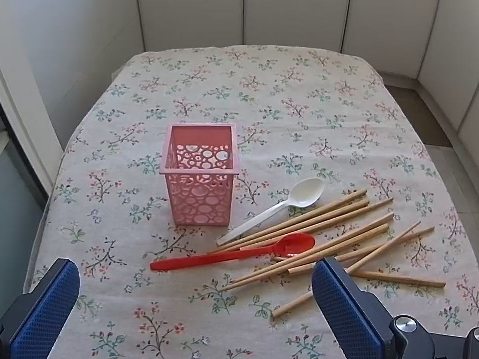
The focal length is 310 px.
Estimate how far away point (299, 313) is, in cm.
29.2
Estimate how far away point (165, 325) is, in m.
0.291
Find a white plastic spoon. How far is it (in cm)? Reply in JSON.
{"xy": [308, 190], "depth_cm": 38.9}
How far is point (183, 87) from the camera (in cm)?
59.2
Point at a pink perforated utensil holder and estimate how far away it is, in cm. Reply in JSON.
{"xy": [204, 170], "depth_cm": 29.8}
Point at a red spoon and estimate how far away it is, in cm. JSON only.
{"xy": [296, 242], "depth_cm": 34.0}
